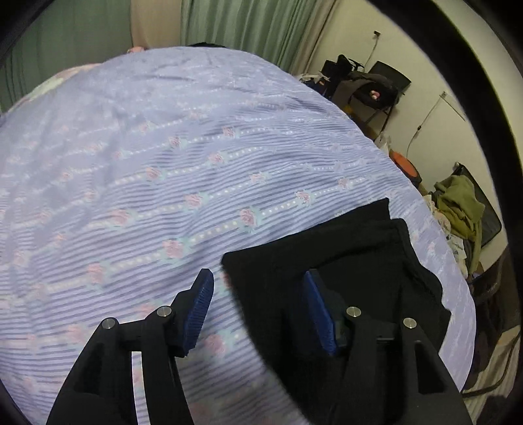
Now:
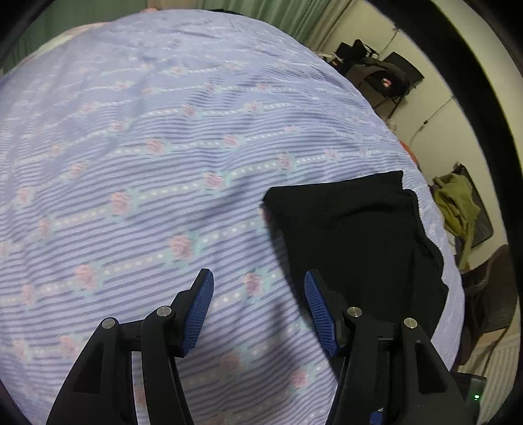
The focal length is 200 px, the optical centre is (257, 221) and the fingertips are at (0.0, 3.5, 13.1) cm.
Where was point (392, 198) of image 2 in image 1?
[374, 235]
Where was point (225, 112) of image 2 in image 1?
[189, 169]
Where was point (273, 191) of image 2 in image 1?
[228, 256]
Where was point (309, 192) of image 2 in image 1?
[272, 249]
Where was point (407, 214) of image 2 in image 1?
[395, 249]
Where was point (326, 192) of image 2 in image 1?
[293, 244]
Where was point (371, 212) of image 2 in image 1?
[352, 255]
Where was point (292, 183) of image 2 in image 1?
[253, 241]
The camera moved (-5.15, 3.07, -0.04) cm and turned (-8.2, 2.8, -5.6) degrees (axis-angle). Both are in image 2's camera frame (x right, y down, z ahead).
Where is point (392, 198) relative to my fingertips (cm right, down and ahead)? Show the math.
Match in image 1: (374, 235)
Lens distortion: too large to triangulate
Depth by eye ~ 23.6 cm
Right of the camera ~ 19.1 cm
Down from the camera ~ -3.2 cm
Offset = (right, down, depth) - fingertips = (19.1, -3.2, 23.6) - (0.0, 3.5, 13.1) = (19.1, -6.7, 10.5) cm
Between the fingers? no
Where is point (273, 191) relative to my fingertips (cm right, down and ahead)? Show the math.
Match in image 1: (228, 256)
Lens distortion: small
Corrected for the turn = (228, 256) rotated by (8.2, -2.8, 5.6) degrees = (217, 224)
Disparity in x = 217 - 273 = -56 px
Pixels from centre = 217 - 257 = -40 px
Depth = (focal length * move right - pixels from centre * move ahead) / disparity = (200 * (-5.15) - (-40) * (-0.04)) / (-56) = (-1030 - 1.6) / (-56) = -1031.6 / (-56) = 18.4 cm
Right of the camera = (x - centre x) * depth / focal length = (273 - 257) * 18.4 / 200 = 1.5 cm
Down from the camera = (y - centre y) * depth / focal length = (191 - 221) * 18.4 / 200 = -2.8 cm
Offset = (right, down, depth) - fingertips = (1.5, -2.8, 18.4) - (0.0, 3.5, 13.1) = (1.5, -6.3, 5.3) cm
Between the fingers? no
